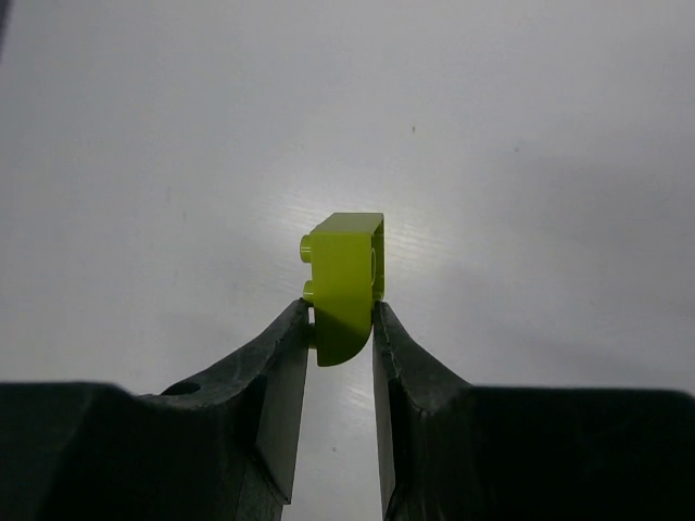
Say the depth of point <23, 183>. Use m. Roughly is fine.
Answer: 0.44
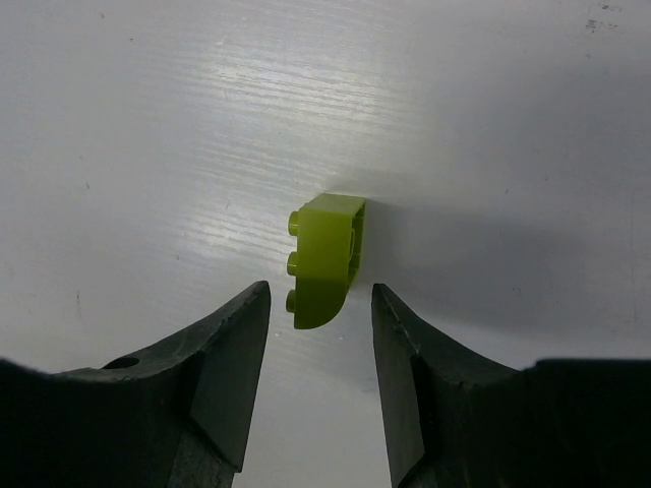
Say the depth of point <611, 51>. Use m. Roughly is fine.
Answer: 0.13
